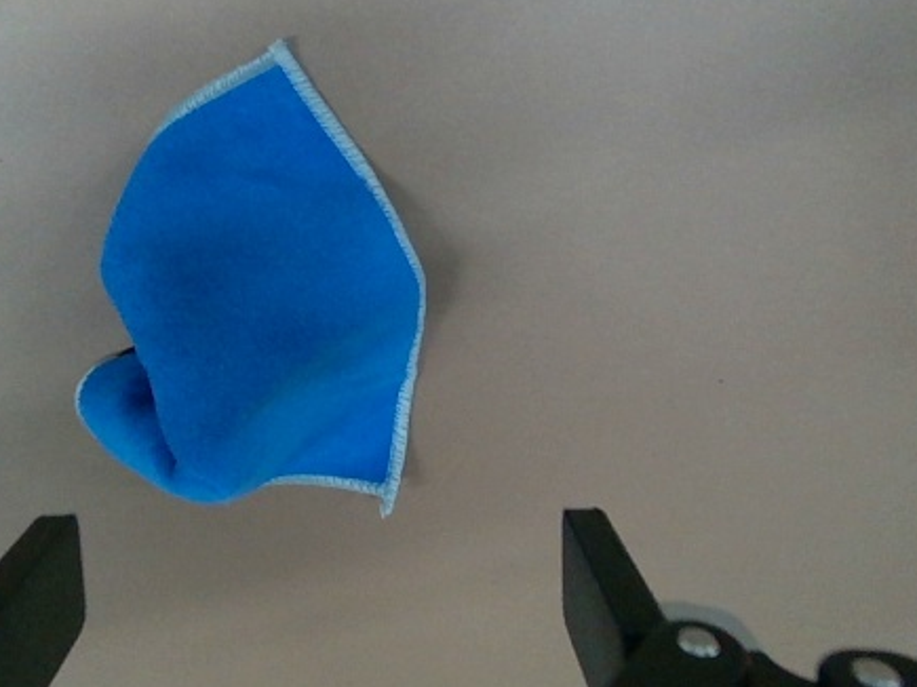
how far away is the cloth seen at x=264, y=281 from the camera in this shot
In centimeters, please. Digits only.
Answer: 31.2
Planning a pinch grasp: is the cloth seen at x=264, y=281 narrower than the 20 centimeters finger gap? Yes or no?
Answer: yes
